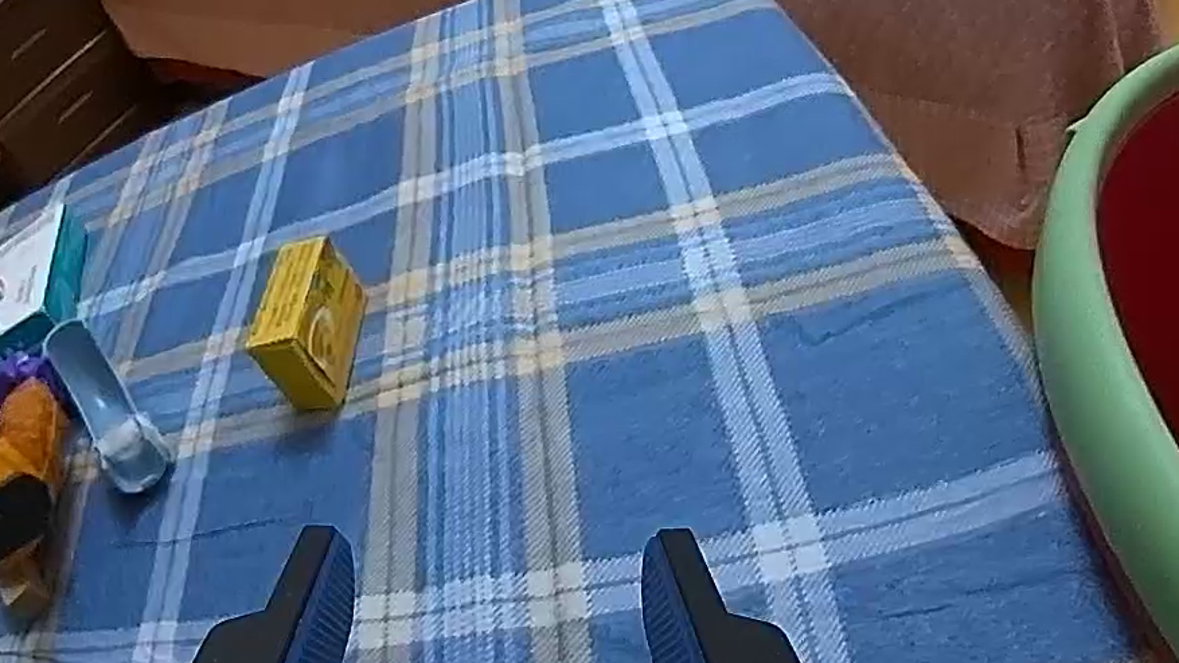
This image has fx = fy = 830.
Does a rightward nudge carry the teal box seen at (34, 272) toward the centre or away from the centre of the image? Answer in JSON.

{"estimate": "toward the centre"}

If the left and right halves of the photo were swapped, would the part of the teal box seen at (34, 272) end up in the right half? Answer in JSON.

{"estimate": "yes"}

